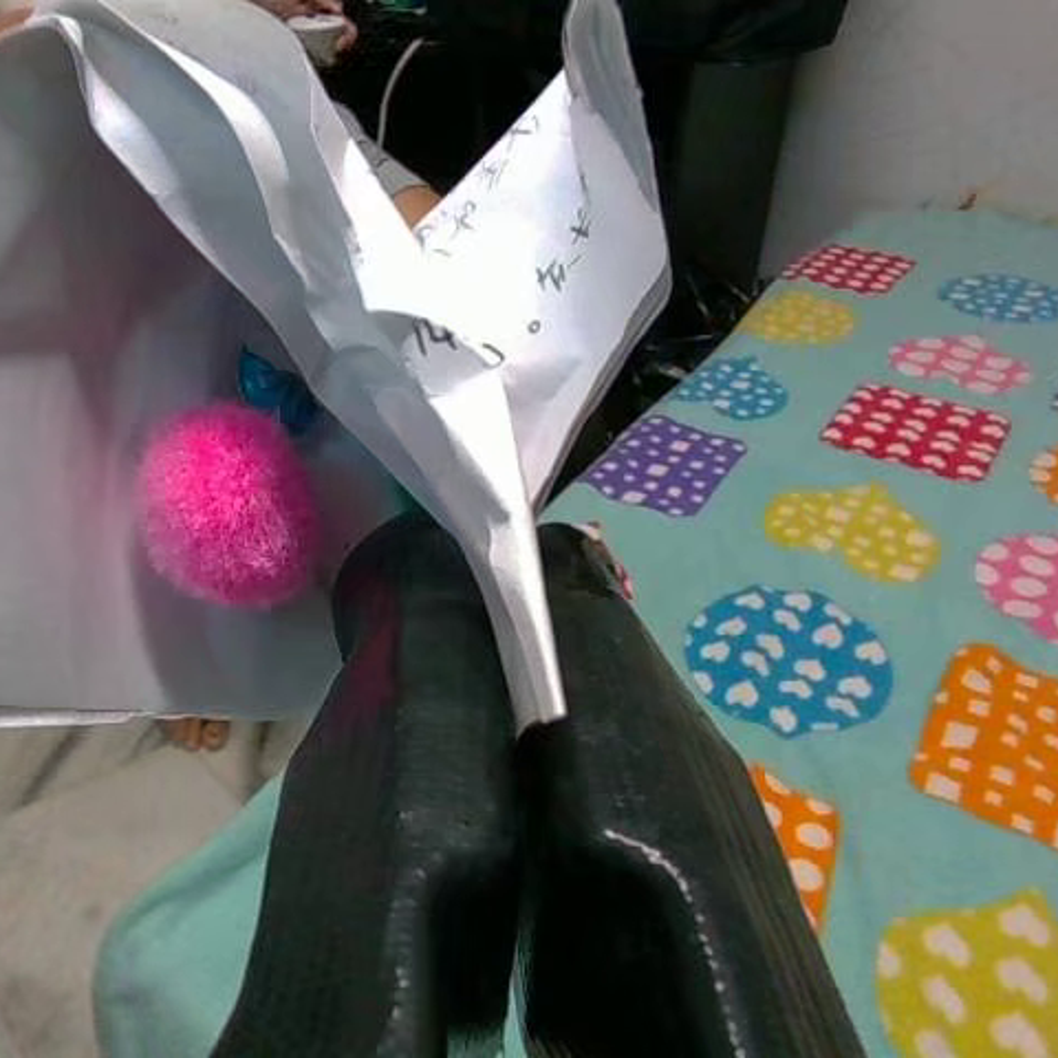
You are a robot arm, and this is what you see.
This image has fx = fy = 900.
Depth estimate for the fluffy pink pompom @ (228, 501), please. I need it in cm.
approximately 9.7 centimetres
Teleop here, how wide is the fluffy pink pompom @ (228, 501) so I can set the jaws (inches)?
approximately 0.8 inches
